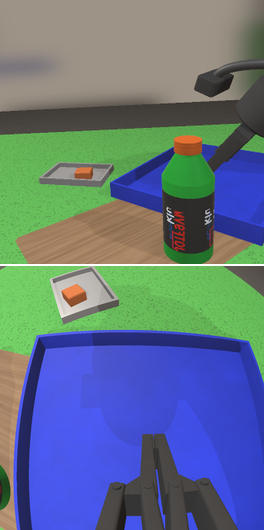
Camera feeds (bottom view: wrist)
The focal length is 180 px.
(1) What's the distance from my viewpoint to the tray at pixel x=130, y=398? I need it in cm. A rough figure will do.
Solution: The depth is 17 cm.
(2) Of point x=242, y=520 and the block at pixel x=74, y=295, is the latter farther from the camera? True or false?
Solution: true
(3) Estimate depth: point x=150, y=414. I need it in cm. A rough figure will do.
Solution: Estimated at 17 cm.
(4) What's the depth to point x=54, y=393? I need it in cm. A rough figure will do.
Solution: Roughly 17 cm from the viewpoint.
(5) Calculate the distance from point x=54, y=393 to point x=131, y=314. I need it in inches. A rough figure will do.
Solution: Approximately 6 in.
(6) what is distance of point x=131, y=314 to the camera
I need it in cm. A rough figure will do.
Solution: Around 22 cm.
